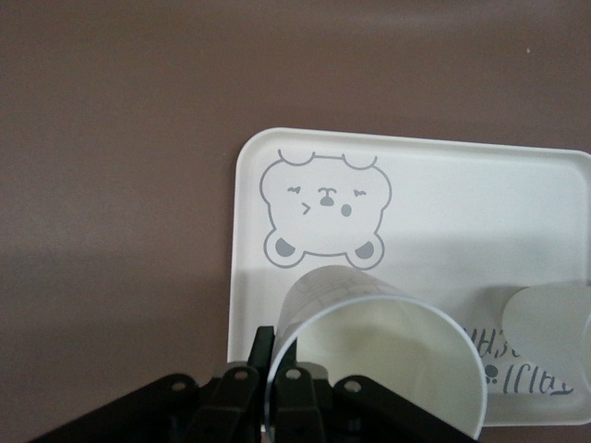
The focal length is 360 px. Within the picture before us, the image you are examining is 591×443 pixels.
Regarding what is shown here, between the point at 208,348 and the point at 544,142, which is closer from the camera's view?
the point at 208,348

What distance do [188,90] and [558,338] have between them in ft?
1.025

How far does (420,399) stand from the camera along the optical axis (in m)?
0.161

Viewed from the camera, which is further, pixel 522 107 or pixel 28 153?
pixel 522 107

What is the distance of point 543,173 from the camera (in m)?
0.300

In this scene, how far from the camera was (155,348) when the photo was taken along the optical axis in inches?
10.21

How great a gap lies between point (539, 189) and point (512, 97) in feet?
0.269

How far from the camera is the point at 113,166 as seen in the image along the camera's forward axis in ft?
0.861

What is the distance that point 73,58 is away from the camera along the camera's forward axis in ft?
0.863

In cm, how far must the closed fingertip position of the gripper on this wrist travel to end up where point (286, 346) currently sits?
4.1

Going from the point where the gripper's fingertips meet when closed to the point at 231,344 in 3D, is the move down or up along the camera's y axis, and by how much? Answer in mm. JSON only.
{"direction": "down", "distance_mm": 24}

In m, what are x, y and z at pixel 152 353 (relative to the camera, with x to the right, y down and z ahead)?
(-0.106, 0.093, 0.259)

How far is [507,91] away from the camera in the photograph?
302 millimetres

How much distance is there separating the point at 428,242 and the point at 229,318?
16.5 cm

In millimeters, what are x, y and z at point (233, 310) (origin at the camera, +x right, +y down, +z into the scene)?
(-48, 62, 261)

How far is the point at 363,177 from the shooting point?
0.921ft

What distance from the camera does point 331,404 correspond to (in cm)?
11.0

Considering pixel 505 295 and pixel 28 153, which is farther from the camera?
pixel 505 295

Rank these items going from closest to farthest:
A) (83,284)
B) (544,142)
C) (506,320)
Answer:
1. (83,284)
2. (506,320)
3. (544,142)

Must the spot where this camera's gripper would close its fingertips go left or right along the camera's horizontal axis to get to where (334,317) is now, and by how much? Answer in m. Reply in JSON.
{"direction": "right", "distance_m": 0.033}

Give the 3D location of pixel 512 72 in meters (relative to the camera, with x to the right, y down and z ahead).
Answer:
(0.184, -0.131, 0.304)

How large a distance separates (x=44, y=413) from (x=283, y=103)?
0.282m

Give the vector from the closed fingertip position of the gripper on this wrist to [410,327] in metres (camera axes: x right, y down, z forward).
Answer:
(0.069, -0.009, 0.021)

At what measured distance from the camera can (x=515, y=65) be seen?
30.5 cm

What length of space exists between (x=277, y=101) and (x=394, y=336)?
0.191 metres

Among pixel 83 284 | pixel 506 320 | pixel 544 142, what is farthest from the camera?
pixel 544 142

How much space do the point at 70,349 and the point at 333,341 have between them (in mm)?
187
